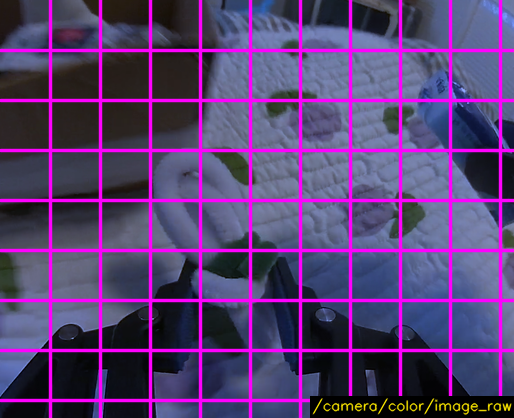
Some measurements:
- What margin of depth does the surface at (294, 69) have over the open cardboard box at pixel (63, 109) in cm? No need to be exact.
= 16
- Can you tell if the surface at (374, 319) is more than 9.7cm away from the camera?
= Yes.
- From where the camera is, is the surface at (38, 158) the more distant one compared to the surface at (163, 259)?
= No.
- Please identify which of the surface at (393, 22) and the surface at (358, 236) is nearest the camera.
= surface at (358, 236)
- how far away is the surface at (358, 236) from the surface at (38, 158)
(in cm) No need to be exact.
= 20
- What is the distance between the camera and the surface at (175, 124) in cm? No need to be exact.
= 12
